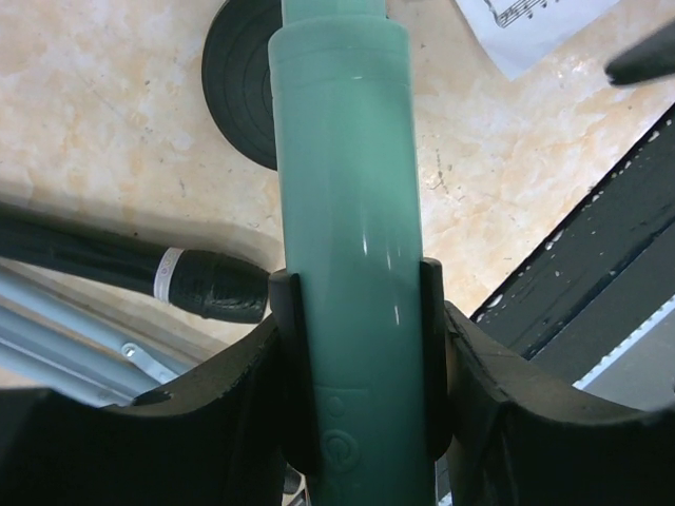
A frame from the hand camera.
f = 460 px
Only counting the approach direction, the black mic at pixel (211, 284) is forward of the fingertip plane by 9.0 cm.
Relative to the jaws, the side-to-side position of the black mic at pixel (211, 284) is 10.0 cm to the left.
